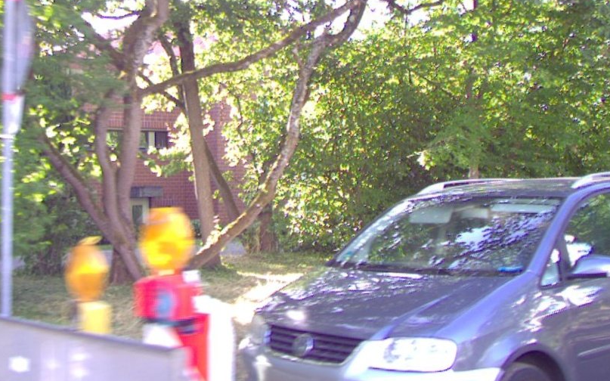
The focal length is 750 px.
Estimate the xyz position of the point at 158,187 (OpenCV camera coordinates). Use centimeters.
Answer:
(-511, -11, 2592)

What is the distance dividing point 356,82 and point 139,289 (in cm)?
835

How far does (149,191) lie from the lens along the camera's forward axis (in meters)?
25.7

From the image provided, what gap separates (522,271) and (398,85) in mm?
10818

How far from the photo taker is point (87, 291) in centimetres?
942

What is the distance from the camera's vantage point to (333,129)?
1582 centimetres

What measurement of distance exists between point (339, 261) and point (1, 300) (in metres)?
5.54

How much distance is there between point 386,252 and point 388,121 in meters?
12.2

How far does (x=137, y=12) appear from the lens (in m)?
9.04

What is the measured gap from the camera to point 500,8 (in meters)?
11.6

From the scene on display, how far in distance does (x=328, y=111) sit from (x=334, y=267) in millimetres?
11120

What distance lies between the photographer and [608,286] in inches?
194

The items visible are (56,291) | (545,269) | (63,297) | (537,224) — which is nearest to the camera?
(545,269)

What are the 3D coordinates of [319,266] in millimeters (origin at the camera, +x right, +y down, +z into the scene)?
(82, 509, 5382)

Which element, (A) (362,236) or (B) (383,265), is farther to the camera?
(A) (362,236)

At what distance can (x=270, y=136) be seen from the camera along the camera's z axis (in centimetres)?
1549

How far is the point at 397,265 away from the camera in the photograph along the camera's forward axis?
16.4 ft

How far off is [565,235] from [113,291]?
6.24 meters

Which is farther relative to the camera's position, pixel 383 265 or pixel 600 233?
pixel 600 233

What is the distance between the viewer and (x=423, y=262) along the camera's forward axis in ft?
16.5

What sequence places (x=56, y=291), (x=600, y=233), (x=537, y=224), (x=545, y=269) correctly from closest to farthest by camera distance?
(x=545, y=269) → (x=537, y=224) → (x=600, y=233) → (x=56, y=291)

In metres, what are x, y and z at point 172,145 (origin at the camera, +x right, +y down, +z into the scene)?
(-2.93, -0.96, 16.50)
